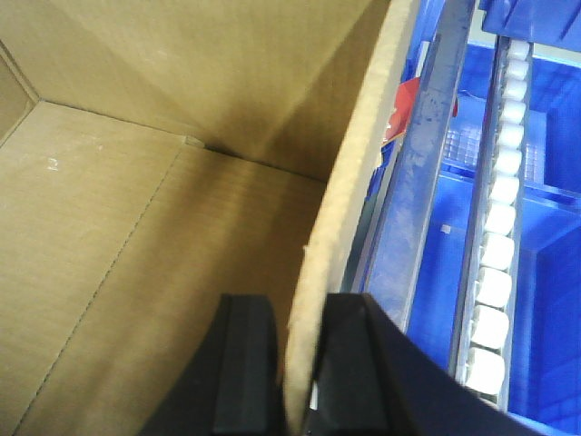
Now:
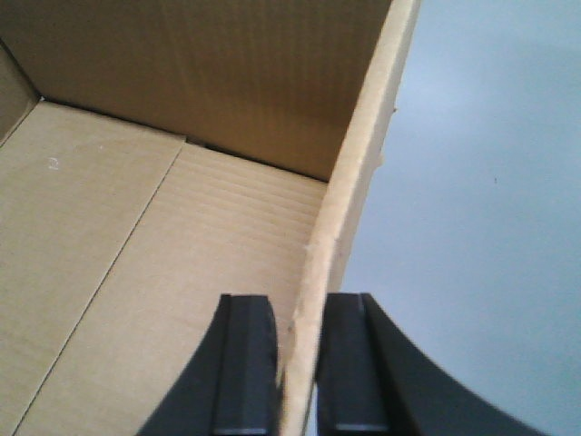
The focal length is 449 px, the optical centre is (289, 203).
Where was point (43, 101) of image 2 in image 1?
[41, 102]
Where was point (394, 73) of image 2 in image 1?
[392, 74]
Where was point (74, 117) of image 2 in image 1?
[73, 117]
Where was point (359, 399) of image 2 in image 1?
on the gripper
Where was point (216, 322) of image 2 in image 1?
on the gripper
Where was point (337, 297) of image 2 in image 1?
on the gripper
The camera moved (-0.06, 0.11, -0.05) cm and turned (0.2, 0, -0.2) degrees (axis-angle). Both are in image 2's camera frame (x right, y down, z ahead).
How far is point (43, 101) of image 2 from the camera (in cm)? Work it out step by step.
Match in image 1: (41, 102)
Lens distortion: small
Corrected for the turn = (41, 102) rotated by (-0.2, 0, 0.2) degrees = (42, 103)
Shift in y = 103 - 101 = 2 px, too small to triangulate
Depth by eye: about 38.6 cm
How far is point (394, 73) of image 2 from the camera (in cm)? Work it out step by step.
Match in image 1: (392, 74)
Lens distortion: small
Corrected for the turn = (392, 74) rotated by (-0.2, 0, 0.2) degrees = (392, 76)
Shift in y = 76 - 73 = 3 px, too small to triangulate
Depth by eye: about 13.1 cm
